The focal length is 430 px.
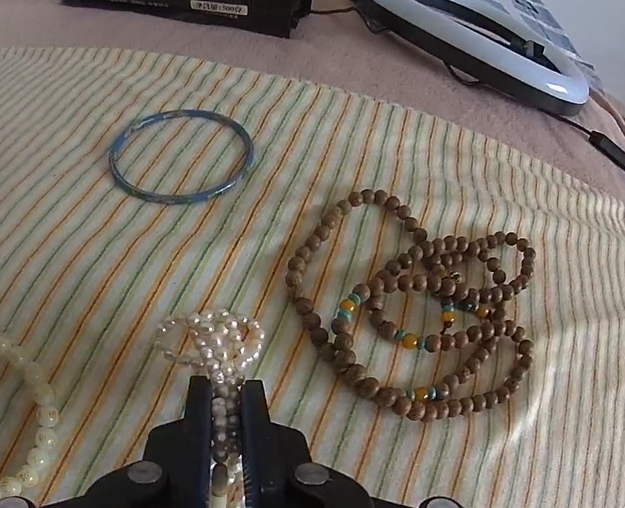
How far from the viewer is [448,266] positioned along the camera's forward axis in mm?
185

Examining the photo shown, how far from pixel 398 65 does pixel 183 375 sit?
27.5cm

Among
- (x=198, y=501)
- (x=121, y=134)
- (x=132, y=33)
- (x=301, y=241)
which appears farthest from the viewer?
(x=132, y=33)

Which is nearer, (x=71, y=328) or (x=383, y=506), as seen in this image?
(x=383, y=506)

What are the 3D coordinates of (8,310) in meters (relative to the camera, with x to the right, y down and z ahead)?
(-0.116, 0.021, 0.134)

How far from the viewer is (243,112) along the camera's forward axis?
22.6 cm

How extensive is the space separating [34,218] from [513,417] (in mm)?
220

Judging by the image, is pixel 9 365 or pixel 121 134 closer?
pixel 9 365

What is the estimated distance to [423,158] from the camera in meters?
0.235

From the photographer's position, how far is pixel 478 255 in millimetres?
191

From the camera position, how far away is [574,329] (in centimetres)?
18.0

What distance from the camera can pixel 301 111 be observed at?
0.774 feet

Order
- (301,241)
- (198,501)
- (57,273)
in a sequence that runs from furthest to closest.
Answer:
1. (301,241)
2. (57,273)
3. (198,501)

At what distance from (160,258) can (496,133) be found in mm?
239

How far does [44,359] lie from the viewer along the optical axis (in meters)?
0.128

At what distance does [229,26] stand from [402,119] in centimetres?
16.0

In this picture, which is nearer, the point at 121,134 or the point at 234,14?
the point at 121,134

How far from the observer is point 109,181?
18.2cm

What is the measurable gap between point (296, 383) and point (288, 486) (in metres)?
0.068

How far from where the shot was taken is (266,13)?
11.44 inches

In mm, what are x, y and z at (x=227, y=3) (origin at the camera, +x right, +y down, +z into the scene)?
(-55, -193, 286)

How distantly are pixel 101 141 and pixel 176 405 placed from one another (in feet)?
0.472

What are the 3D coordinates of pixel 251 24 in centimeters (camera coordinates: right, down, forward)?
(-3.9, -17.9, 29.9)
